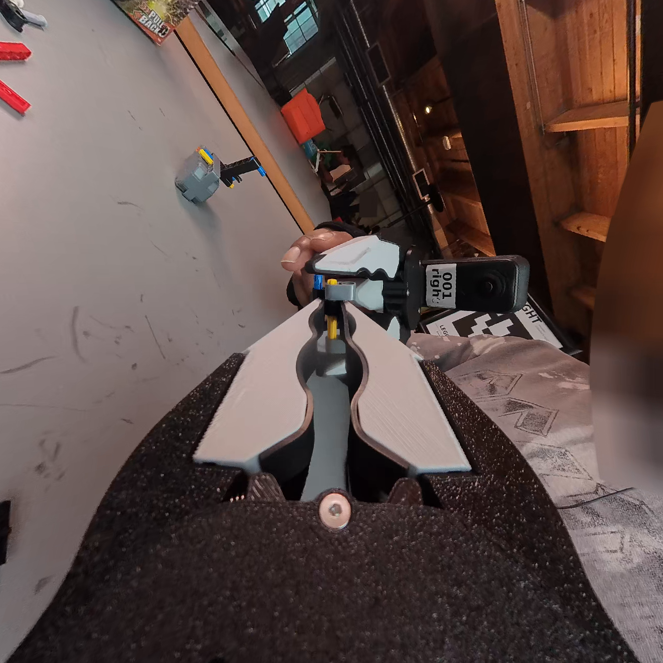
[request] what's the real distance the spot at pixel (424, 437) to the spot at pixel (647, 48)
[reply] I'd say 3.37 m.
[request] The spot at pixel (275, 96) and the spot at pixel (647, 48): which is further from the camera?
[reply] I'd go with the spot at pixel (275, 96).
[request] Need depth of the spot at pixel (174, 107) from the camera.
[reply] It's 0.33 m away.
